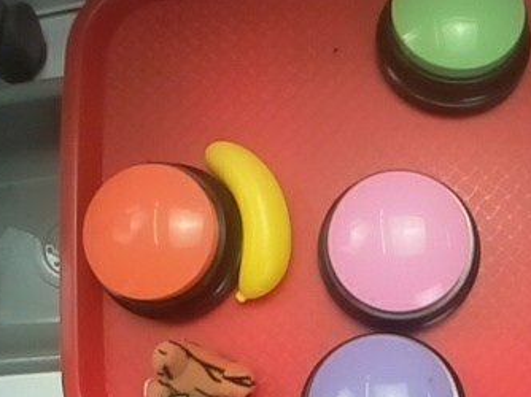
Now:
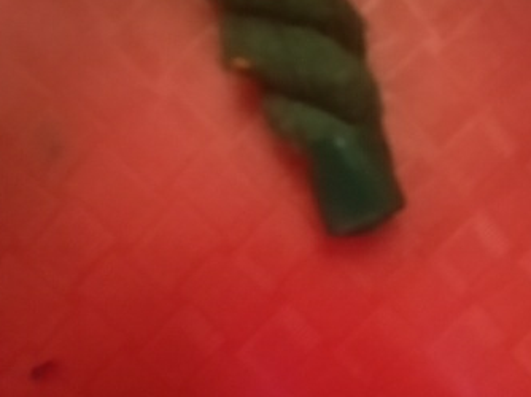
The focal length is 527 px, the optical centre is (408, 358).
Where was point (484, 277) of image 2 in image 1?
out of view
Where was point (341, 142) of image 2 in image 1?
out of view
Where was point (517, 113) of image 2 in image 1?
out of view
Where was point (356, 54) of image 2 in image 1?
out of view
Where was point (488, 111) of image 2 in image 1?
out of view
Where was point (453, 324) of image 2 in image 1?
out of view
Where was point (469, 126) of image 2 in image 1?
out of view
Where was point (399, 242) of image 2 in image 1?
out of view
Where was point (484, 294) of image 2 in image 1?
out of view
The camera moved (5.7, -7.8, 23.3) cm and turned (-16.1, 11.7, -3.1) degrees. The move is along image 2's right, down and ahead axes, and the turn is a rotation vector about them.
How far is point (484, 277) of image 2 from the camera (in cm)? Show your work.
In image 1: out of view, so can't triangulate
Estimated depth ≈ 6.6 cm
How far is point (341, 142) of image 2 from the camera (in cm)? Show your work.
In image 1: out of view, so can't triangulate
Estimated depth ≈ 5.1 cm
